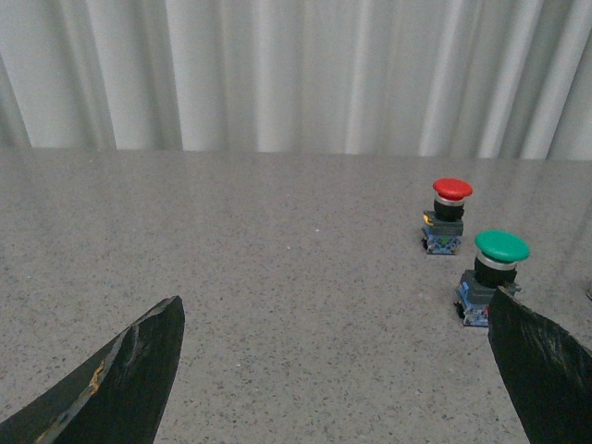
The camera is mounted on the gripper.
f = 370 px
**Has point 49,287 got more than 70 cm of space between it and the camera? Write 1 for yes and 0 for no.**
0

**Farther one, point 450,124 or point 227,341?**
point 450,124

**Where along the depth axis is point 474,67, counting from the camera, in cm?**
62.9

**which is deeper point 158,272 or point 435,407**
point 158,272

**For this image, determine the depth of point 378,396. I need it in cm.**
24.6

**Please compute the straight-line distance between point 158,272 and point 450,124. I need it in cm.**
56.6

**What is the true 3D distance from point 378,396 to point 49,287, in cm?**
30.5

